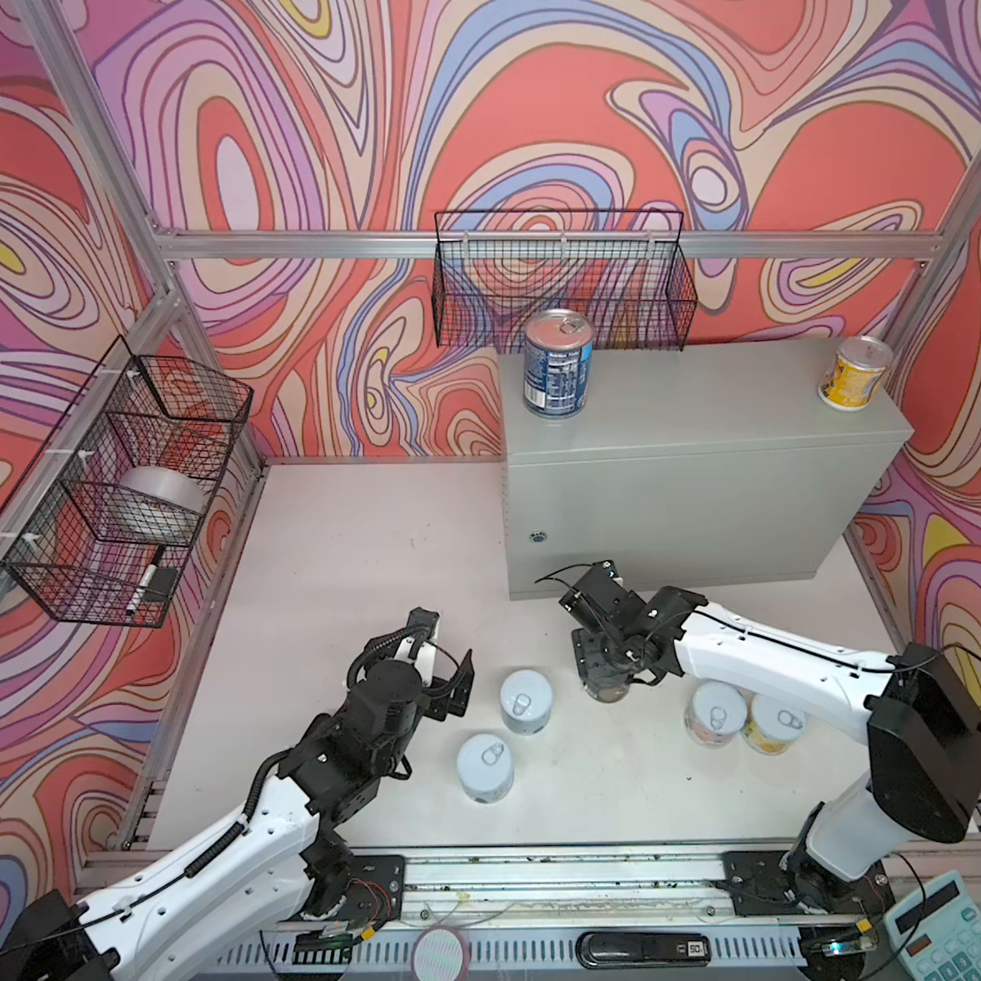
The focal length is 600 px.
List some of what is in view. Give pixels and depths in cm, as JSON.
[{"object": "green circuit board", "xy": [311, 949], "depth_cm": 72.1}]
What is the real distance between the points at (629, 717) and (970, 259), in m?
0.87
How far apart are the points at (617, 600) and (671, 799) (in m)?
0.34
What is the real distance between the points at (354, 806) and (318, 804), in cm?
5.0
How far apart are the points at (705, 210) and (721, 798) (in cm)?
87.0
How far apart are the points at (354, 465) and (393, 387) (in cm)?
21.3
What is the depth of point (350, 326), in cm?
105.3
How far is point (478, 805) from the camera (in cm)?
80.6
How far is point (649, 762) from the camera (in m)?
0.85
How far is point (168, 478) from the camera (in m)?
0.76
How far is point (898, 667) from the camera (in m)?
0.48
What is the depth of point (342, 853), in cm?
65.7
